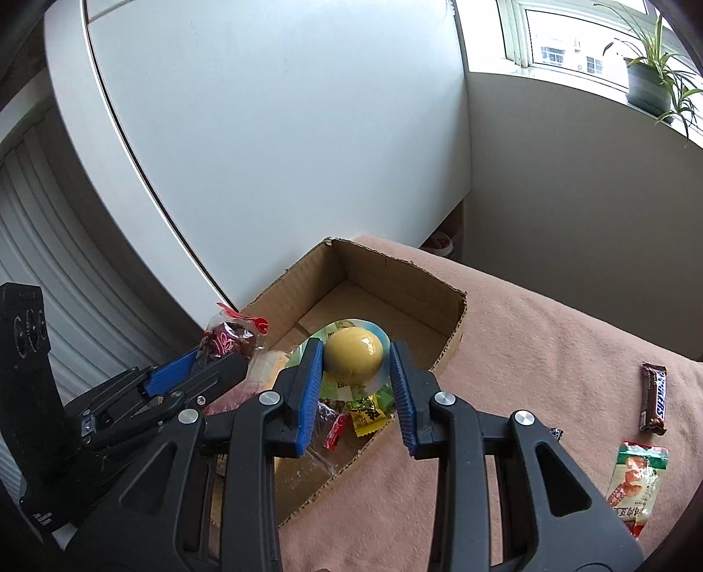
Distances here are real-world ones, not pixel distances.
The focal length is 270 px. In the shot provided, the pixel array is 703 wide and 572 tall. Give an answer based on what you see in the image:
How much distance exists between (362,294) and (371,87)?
27.0 centimetres

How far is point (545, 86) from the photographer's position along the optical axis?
0.332 m

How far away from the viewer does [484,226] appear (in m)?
0.684

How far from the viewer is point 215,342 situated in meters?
0.142

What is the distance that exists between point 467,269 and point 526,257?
48.3cm

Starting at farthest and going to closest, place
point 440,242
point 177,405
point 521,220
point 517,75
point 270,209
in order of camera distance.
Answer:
point 440,242 → point 521,220 → point 517,75 → point 270,209 → point 177,405

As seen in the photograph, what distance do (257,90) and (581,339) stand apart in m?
0.392

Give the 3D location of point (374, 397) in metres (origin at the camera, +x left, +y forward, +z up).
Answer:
(-0.017, 0.199, -0.094)

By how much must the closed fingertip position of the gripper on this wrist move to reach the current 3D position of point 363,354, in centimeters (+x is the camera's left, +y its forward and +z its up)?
(-0.3, -1.9, 0.4)

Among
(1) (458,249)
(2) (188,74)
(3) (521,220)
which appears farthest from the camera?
(1) (458,249)

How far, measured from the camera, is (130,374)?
0.419 ft

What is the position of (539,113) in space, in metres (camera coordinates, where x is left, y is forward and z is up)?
(-0.387, 0.383, 0.340)

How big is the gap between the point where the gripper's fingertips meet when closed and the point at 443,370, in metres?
0.128

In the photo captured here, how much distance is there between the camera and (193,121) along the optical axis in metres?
0.170

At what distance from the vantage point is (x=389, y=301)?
27.7 centimetres

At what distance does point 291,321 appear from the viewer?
0.288 m

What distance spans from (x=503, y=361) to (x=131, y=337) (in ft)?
1.545

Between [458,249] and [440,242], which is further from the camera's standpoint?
[458,249]

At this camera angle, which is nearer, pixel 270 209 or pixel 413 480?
pixel 413 480

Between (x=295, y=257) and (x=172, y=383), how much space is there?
0.207 metres

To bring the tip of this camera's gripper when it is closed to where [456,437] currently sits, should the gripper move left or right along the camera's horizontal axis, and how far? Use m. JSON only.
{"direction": "right", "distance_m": 0.026}

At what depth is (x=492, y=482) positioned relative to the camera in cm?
14.1

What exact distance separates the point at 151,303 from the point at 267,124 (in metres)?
0.286

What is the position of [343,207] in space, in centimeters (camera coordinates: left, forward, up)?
(1.2, 34.3, 9.1)

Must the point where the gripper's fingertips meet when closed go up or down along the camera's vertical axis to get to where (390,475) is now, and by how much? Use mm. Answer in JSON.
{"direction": "down", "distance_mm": 118}

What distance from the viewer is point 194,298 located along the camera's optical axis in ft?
0.744

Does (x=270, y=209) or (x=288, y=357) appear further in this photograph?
(x=270, y=209)
